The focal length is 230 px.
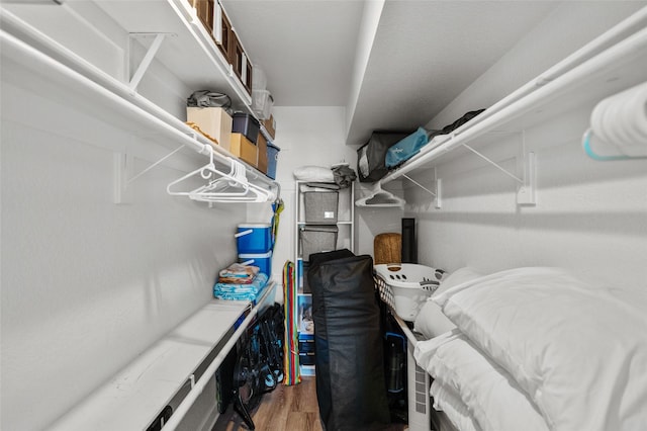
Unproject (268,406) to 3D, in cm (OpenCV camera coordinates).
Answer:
(-40, 138, 167)

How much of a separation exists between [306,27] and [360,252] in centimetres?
178

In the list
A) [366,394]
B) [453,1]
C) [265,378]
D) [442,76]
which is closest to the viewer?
[453,1]

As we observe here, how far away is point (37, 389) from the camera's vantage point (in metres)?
0.58

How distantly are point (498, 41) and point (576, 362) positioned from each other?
1083mm

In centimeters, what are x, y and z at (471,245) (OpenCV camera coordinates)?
(76, 15, 118)

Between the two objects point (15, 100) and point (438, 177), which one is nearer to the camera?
point (15, 100)

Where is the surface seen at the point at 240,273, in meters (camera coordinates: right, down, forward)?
(-0.58, 0.40, 1.59)

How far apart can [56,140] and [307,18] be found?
1288mm

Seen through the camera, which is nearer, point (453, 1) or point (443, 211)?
point (453, 1)

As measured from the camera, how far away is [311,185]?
211cm

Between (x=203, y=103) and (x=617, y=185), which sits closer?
(x=617, y=185)

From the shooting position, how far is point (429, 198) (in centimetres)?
171

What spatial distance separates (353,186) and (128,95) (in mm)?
1757

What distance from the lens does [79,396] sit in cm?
68

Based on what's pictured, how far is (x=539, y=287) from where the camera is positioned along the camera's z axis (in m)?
0.57

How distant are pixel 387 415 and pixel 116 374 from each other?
1456 millimetres

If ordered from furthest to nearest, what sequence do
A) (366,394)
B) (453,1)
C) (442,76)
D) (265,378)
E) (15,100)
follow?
(265,378), (366,394), (442,76), (453,1), (15,100)

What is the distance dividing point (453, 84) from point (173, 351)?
1.81 metres

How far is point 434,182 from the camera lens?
1613 mm

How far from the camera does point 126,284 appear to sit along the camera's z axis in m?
0.85

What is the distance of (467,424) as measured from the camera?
63cm

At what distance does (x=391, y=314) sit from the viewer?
1563mm
